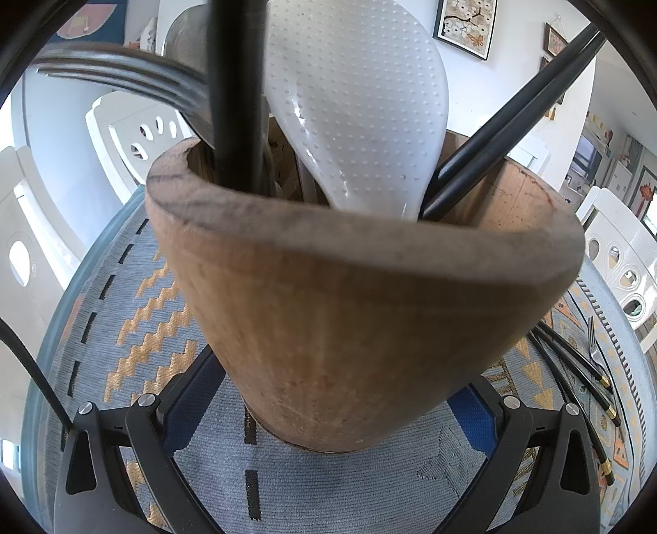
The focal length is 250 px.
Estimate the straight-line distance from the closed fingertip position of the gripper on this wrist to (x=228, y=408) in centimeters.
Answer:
6.3

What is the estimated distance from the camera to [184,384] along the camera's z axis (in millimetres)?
73

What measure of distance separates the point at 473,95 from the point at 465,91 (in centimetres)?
4.6

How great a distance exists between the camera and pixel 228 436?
0.100 m

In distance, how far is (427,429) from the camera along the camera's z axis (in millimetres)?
111

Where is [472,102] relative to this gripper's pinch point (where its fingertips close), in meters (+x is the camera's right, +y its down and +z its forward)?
(0.634, -0.779, 0.633)

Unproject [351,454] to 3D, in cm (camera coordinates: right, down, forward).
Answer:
(1.3, 8.8, 10.1)

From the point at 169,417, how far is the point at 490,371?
181mm

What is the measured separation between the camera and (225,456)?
9.2 cm

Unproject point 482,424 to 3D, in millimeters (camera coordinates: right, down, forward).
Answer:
(53, 51, 63)

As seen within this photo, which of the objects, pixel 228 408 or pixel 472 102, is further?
pixel 472 102

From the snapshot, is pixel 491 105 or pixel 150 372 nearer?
pixel 150 372

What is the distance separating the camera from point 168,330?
13.6 cm

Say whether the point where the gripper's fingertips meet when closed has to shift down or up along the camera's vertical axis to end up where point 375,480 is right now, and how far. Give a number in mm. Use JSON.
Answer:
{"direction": "down", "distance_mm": 65}

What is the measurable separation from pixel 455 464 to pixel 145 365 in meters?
0.186

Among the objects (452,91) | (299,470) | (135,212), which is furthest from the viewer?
(452,91)

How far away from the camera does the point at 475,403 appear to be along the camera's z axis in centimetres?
6.9

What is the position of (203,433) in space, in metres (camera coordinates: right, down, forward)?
(-0.061, 0.080, 0.098)

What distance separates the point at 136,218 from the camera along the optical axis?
0.210m

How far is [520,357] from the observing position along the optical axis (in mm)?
145

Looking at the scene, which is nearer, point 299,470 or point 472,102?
point 299,470

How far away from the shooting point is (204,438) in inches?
3.78

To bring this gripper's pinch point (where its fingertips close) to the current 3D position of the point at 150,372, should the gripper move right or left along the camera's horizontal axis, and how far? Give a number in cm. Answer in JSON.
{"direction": "left", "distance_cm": 10.1}

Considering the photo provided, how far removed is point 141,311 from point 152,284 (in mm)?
26

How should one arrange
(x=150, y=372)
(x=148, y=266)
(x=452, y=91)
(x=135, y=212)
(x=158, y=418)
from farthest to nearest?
(x=452, y=91) > (x=135, y=212) > (x=148, y=266) > (x=150, y=372) > (x=158, y=418)

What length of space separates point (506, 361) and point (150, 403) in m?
0.209
